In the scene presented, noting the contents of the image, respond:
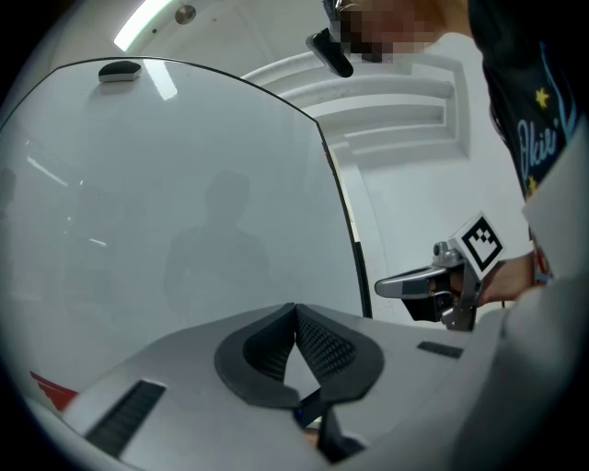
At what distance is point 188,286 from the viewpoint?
0.140 meters

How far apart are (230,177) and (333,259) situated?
0.911ft

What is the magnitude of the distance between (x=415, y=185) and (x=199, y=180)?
98.1 centimetres

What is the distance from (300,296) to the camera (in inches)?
9.29

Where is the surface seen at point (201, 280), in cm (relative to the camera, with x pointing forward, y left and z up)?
(15.2, 11.7, -5.6)

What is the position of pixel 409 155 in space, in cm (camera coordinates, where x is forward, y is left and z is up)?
(66.0, -74.1, 51.0)

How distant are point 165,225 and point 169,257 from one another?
1.60 inches

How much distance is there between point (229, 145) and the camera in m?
0.226

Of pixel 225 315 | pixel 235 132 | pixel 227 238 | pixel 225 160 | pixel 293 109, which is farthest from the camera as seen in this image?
pixel 293 109

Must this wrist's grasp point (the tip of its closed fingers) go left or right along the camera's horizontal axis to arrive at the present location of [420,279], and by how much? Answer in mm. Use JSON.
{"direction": "right", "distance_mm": 153}

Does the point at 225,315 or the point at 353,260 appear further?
the point at 353,260

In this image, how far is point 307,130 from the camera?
445mm

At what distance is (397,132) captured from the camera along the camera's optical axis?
709mm

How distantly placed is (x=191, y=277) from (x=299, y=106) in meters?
1.009

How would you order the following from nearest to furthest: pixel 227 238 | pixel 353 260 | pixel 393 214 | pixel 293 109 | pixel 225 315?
pixel 225 315
pixel 227 238
pixel 353 260
pixel 293 109
pixel 393 214

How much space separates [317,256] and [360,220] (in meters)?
0.490

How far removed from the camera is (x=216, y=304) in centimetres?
15.5

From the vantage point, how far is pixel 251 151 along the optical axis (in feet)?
0.839

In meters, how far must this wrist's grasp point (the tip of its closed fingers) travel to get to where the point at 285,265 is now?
0.128

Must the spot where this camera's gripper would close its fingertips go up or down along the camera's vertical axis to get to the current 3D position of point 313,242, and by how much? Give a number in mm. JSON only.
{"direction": "up", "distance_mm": 39}

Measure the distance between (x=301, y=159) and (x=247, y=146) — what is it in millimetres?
159

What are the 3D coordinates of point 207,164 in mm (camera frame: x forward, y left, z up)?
(192, 142, 118)

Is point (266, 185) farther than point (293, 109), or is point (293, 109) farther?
point (293, 109)

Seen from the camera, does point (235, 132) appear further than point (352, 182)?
No

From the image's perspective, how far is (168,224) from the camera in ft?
0.465

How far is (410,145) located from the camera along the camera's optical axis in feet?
2.185

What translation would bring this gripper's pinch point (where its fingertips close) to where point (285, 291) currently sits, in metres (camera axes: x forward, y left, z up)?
(0.111, 0.021, -0.039)
